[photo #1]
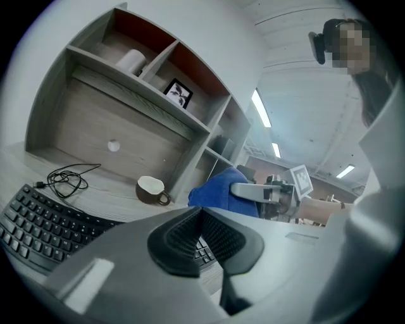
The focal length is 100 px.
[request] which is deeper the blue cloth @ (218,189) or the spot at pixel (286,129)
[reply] the spot at pixel (286,129)
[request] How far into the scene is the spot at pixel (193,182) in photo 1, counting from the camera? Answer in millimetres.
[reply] 592mm
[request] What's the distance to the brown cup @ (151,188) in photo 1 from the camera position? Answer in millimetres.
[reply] 287mm
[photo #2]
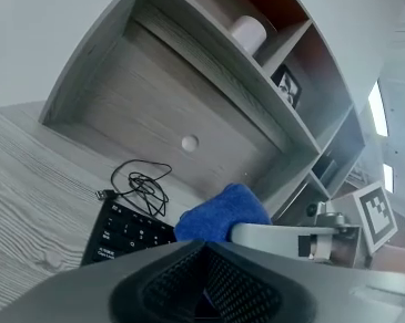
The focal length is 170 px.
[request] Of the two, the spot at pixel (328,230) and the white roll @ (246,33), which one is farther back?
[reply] the white roll @ (246,33)
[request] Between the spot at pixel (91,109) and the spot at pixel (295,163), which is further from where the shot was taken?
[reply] the spot at pixel (295,163)
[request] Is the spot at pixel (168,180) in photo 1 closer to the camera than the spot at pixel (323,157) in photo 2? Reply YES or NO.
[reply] YES
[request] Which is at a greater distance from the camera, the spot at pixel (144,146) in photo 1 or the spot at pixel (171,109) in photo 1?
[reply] the spot at pixel (144,146) in photo 1
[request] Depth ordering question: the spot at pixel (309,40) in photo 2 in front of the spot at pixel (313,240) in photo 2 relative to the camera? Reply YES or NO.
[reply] NO
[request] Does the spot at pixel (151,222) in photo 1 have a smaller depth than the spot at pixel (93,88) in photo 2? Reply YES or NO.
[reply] YES
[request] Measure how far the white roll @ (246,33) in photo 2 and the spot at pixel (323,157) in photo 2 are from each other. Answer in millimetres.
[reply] 567mm
